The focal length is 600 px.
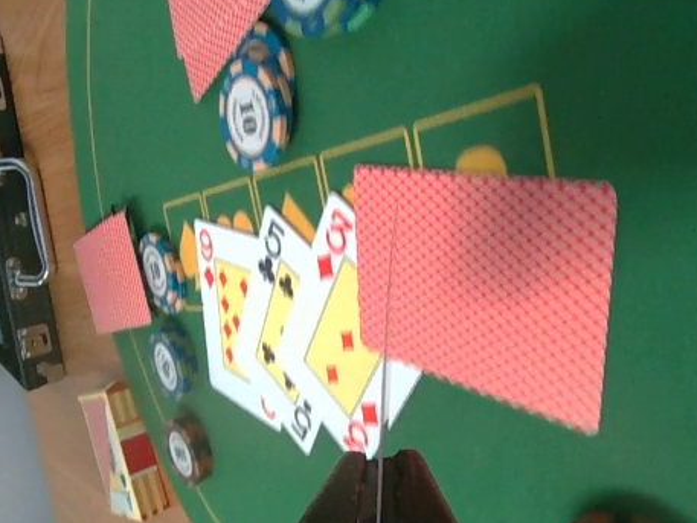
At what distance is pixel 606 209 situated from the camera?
0.436 feet

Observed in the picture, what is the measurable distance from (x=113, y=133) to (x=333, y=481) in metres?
0.31

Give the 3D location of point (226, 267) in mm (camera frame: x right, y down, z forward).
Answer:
(-55, 3, 274)

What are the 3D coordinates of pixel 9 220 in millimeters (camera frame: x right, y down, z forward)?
(-277, -34, 501)

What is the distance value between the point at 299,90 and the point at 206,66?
2.21 inches

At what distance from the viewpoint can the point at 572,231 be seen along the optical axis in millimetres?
140

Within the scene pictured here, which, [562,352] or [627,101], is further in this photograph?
[562,352]

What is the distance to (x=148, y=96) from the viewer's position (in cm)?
30.1

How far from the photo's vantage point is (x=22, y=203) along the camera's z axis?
1.645ft

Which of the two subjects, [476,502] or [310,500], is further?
[310,500]

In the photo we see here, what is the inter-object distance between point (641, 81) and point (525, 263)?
51mm

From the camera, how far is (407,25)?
6.58 inches

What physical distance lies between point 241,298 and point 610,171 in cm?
17.8

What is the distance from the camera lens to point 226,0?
21.7cm

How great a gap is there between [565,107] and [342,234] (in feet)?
0.30

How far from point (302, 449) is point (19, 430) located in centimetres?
64.2

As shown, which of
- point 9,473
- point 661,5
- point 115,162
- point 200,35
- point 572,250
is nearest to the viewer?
point 661,5

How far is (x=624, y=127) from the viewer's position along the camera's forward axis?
5.00 inches

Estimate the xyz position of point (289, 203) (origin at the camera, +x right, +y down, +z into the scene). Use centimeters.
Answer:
(-2.2, -2.2, 22.8)

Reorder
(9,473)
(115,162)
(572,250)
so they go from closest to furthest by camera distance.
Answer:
(572,250) < (115,162) < (9,473)

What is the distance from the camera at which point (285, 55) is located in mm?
208

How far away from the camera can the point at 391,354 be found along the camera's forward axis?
0.20 m

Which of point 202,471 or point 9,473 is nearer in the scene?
point 202,471
